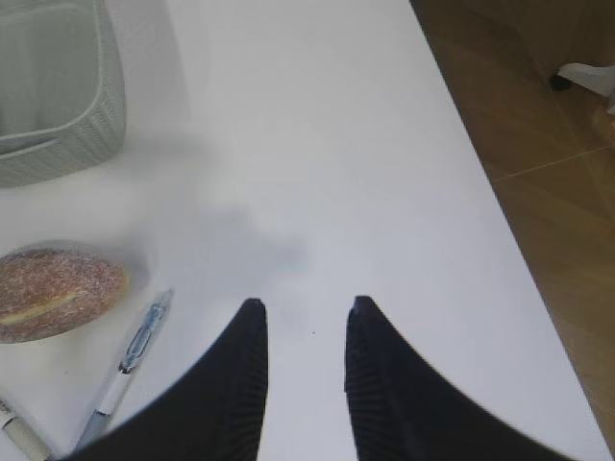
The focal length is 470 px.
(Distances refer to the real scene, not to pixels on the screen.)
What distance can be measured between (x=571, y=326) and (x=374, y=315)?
1205 millimetres

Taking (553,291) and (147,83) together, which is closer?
(147,83)

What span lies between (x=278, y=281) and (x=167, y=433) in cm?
32.6

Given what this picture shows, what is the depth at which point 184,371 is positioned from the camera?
0.366 meters

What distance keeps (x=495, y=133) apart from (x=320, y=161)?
97.1cm

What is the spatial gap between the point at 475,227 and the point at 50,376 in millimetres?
363

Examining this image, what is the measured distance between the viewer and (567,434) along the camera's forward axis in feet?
1.196

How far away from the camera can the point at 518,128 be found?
1.260 metres

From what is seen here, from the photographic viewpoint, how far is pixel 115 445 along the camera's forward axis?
0.062 metres

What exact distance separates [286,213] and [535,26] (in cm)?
126.6

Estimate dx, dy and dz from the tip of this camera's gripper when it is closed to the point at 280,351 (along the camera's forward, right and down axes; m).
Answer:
(0.252, -0.022, 0.085)

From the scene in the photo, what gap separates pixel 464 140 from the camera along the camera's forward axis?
44.1 centimetres

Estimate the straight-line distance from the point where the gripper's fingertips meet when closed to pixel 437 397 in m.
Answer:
0.051

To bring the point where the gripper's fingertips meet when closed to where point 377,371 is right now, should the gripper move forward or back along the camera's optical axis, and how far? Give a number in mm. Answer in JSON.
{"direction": "back", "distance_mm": 37}

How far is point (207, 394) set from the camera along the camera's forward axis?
2.99 inches

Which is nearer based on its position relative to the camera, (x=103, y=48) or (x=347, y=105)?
(x=103, y=48)

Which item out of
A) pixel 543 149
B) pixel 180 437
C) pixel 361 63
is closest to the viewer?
pixel 180 437

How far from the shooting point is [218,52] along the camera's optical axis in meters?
0.454

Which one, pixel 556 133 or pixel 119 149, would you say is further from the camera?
pixel 556 133

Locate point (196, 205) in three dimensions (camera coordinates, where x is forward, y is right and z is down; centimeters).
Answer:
(40.7, -9.7, -0.6)

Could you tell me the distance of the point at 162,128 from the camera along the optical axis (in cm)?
42.7

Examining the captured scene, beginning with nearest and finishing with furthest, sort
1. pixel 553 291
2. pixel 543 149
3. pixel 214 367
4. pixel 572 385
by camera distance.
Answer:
pixel 214 367, pixel 572 385, pixel 553 291, pixel 543 149

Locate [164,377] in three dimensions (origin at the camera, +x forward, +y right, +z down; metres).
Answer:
(0.363, -0.111, 0.127)

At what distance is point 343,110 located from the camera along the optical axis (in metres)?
0.442

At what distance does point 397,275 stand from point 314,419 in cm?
13.1

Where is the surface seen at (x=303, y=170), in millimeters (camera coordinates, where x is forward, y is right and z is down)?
(421, -6, -37)

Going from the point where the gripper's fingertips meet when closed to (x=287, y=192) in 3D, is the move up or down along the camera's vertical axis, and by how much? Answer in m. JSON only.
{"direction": "up", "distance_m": 0.043}
